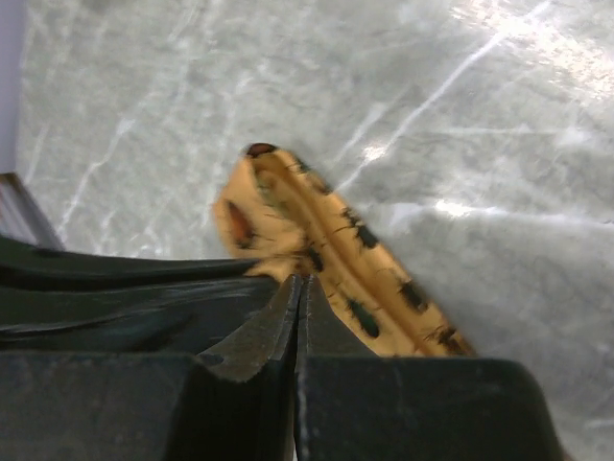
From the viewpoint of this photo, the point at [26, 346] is 11.7 centimetres away.
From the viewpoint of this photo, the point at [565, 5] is 12.3 centimetres away.
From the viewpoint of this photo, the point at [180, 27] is 24.0 centimetres away.
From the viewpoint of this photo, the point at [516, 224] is 14.3 centimetres away.
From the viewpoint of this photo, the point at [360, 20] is 16.7 centimetres away.
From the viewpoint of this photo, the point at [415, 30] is 15.4 centimetres away.
